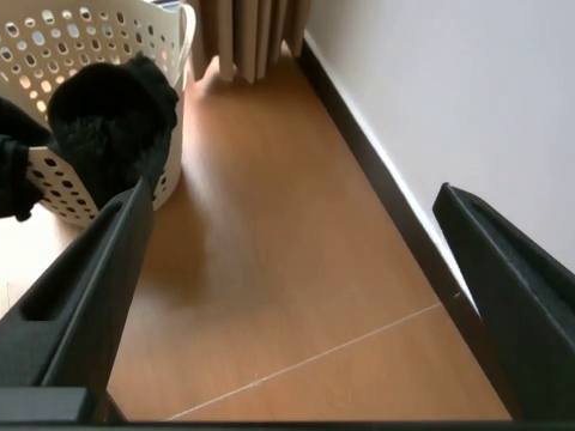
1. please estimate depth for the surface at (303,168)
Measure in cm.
93.3 centimeters
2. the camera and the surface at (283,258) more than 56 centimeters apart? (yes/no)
Yes
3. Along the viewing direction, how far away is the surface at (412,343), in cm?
76.9 centimeters
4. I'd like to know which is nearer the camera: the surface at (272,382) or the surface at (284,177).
The surface at (272,382)
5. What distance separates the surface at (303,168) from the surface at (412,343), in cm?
44.9 centimeters
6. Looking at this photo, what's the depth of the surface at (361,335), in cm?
76.3 centimeters
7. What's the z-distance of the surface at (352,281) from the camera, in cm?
81.2 centimeters
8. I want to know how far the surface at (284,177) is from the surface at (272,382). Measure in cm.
44.6 centimeters
